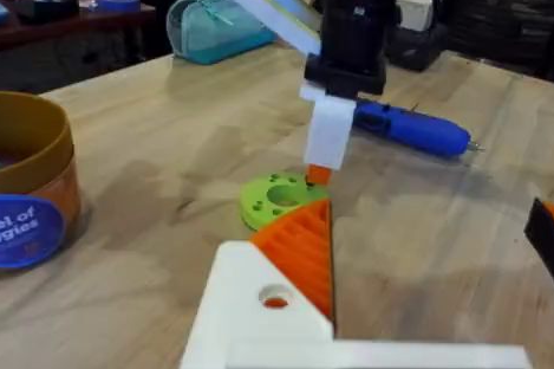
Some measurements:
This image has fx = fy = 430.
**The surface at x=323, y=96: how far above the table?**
Approximately 0.130m.

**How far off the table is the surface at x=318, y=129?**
Approximately 0.103m.

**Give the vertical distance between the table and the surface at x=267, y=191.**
Approximately 0.021m.

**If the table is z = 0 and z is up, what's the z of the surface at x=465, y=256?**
Approximately 0.000m.

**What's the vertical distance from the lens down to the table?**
Approximately 0.276m.

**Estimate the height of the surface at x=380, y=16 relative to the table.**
Approximately 0.196m.

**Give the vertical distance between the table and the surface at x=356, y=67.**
Approximately 0.156m.

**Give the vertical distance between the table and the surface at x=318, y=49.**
Approximately 0.162m.

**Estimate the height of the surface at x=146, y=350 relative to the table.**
Approximately 0.000m.

